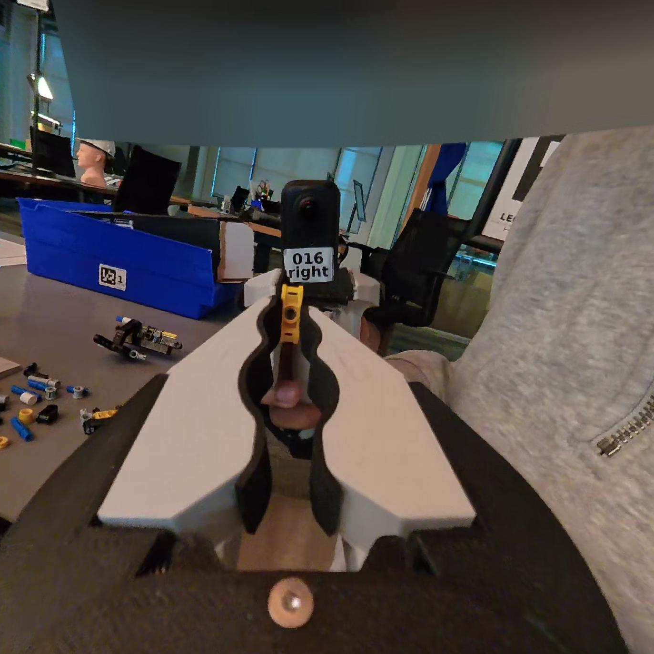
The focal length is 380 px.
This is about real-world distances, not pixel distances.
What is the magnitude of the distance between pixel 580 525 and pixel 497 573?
0.104m

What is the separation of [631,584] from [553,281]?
5.14 inches

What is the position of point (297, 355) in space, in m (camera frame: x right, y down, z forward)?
(-0.021, 0.018, 0.238)

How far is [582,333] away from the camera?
171mm

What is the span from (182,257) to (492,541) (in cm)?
50.6

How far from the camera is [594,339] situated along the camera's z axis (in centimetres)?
16.4

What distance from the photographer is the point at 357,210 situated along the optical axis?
3.405 metres

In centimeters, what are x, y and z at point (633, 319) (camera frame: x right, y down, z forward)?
(11.1, -0.3, 15.1)

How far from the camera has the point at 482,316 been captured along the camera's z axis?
4.498 meters

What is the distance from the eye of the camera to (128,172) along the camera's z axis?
7.315ft

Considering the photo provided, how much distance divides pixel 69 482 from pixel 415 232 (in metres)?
2.594

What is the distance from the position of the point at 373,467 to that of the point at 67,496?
5.5 cm

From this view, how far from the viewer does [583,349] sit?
167 millimetres

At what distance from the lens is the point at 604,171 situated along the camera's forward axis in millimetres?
195

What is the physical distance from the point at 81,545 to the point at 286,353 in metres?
0.185

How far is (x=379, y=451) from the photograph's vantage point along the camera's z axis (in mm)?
77

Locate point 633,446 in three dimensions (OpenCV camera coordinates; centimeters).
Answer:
(10.1, 4.0, 13.5)

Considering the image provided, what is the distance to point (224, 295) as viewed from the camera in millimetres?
587
